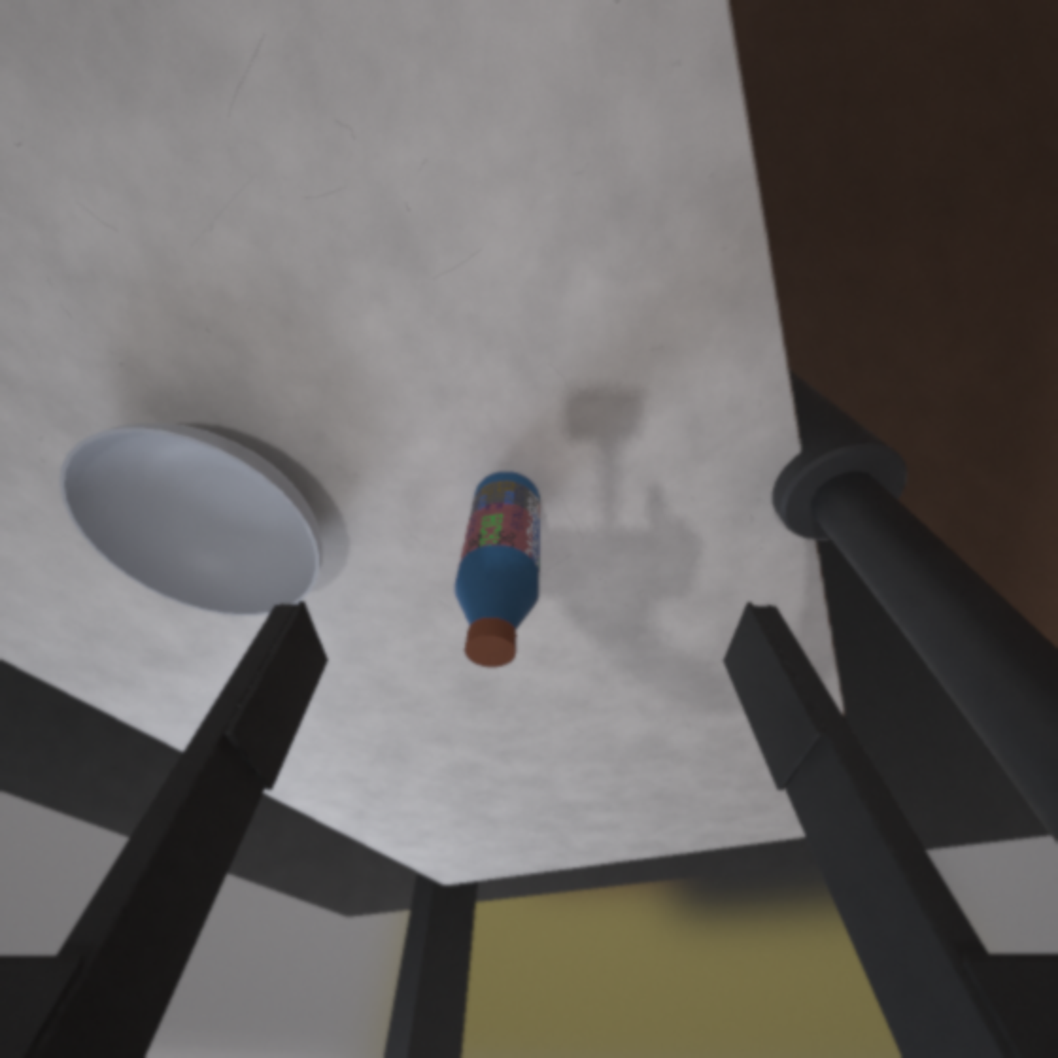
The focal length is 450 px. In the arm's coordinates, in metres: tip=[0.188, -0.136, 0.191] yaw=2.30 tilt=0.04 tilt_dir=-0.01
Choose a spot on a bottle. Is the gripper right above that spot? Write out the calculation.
Bottle: at (499, 565)
Going straight down, the gripper lands at: (536, 350)
Offset right in the image ≈ -0.020 m
Offset up in the image ≈ -0.096 m
Image right, in the arm's axes = (cos(yaw), sin(yaw)) = (cos(2.30), sin(2.30)) = (-0.666, 0.746)
Image up, in the arm's axes = (-sin(yaw), cos(yaw)) = (-0.746, -0.666)
Move = offset right × image right + offset up × image up = -0.020 × (-0.666, 0.746) + (-0.096) × (-0.746, -0.666) = (0.085, 0.049) m
Goal = tip + move = (0.188, -0.136) + (0.085, 0.049) = (0.273, -0.087) m
Length of the move = √(0.085² + 0.049²) = 0.098 m
Lined up (within 0.02 m)? 0.098 ≥ 0.02, so no
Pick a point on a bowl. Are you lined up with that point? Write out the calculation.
Bowl: at (193, 518)
Going straight down, the gripper lands at: (536, 350)
Offset right in the image ≈ -0.300 m
Offset up in the image ≈ -0.145 m
Image right, in the arm's axes = (cos(yaw), sin(yaw)) = (cos(2.30), sin(2.30)) = (-0.666, 0.746)
Image up, in the arm's axes = (-sin(yaw), cos(yaw)) = (-0.746, -0.666)
Move = offset right × image right + offset up × image up = -0.300 × (-0.666, 0.746) + (-0.145) × (-0.746, -0.666) = (0.308, -0.127) m
Goal = tip + move = (0.188, -0.136) + (0.308, -0.127) = (0.496, -0.263) m
Length of the move = √(0.308² + (-0.127)²) = 0.333 m
Lined up (within 0.02 m)? 0.333 ≥ 0.02, so no
